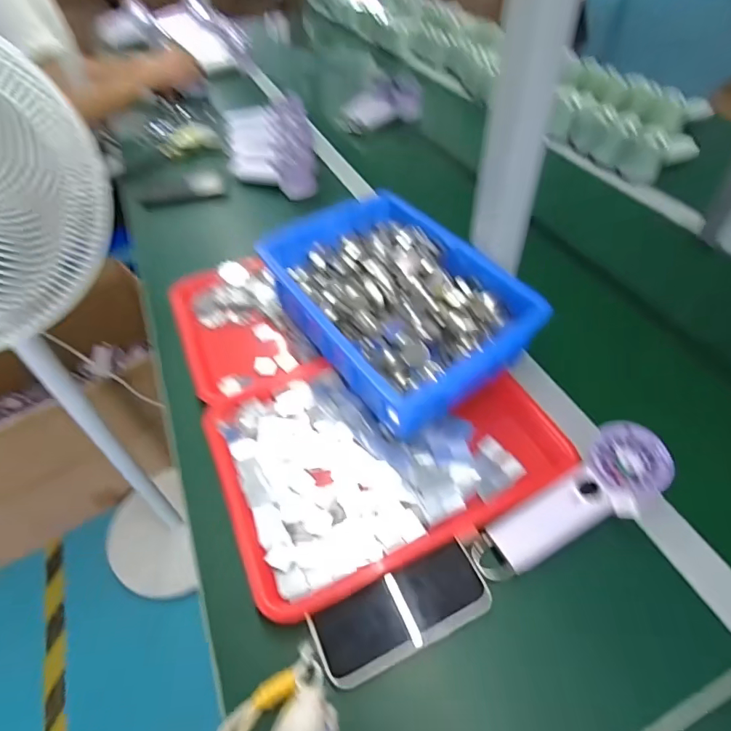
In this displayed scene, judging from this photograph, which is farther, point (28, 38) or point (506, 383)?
point (28, 38)

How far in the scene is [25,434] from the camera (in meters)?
1.10

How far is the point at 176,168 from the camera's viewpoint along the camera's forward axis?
0.96 metres

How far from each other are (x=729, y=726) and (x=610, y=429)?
0.25 meters

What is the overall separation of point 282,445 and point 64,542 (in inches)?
39.62

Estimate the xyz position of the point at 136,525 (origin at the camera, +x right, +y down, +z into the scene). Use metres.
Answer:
(-0.538, 0.377, 1.087)

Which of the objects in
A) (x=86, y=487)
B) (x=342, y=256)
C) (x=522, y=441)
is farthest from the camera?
(x=86, y=487)

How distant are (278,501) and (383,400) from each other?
154mm

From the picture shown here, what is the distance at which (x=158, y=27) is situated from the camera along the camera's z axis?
1591 mm

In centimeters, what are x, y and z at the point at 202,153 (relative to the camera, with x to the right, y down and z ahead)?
(-35.5, -46.1, 100.4)

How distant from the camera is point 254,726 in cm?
34.9

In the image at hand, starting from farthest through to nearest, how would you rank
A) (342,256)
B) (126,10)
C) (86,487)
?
1. (126,10)
2. (86,487)
3. (342,256)

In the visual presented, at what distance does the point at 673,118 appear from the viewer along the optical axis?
92.9 cm

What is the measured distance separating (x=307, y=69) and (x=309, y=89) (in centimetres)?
8.3

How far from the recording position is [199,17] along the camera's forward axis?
1687mm

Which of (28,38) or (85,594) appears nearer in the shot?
(28,38)

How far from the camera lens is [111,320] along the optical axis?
4.506 feet

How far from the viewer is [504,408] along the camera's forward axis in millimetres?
522

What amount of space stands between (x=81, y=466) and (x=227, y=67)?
1154mm

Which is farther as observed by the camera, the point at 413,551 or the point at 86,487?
the point at 86,487

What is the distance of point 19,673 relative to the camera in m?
1.69

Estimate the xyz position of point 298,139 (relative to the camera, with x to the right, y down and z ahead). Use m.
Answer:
(-0.133, -0.449, 0.916)

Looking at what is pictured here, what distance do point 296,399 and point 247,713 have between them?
0.959ft
